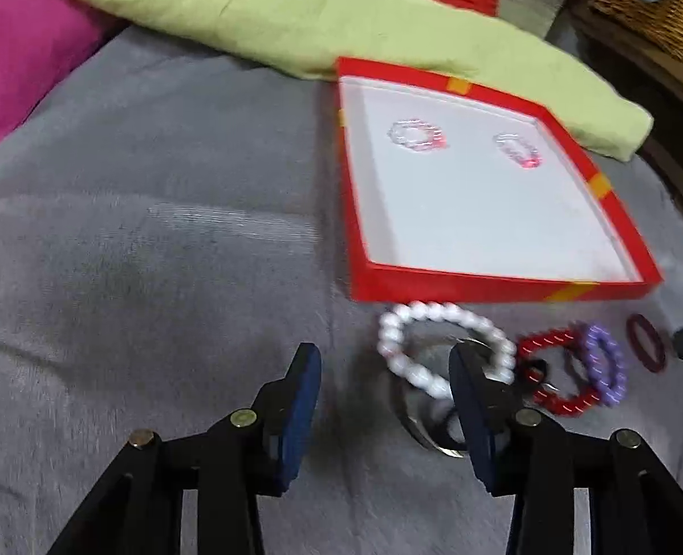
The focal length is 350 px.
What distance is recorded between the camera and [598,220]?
270 mm

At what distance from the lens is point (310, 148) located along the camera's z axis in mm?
249

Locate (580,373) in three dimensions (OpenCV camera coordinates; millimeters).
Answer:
(143, 61, 171)

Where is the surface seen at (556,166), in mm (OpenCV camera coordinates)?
(226, -117, 307)

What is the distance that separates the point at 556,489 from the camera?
4.7 cm

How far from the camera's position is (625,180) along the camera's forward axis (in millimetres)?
384

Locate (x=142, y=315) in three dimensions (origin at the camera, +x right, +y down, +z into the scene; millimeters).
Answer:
(-97, 19, 150)

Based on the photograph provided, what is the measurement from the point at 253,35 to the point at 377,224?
0.791ft

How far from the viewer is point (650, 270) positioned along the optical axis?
21.6cm

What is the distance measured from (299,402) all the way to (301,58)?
12.93 inches

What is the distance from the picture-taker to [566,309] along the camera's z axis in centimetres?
19.9

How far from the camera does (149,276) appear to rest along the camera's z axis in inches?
6.40

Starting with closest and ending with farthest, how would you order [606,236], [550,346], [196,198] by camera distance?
[550,346] < [196,198] < [606,236]

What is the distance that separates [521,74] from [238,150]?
370mm

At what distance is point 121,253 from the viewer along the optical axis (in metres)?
0.166

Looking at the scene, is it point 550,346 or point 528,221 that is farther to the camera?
point 528,221

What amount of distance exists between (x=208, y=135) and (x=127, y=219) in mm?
95

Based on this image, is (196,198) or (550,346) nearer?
(550,346)

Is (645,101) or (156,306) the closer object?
(156,306)

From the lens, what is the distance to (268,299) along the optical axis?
171mm

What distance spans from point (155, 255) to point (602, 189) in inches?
15.10

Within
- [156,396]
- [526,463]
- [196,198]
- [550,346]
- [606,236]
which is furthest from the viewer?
[606,236]

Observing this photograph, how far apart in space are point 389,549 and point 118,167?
26.9cm
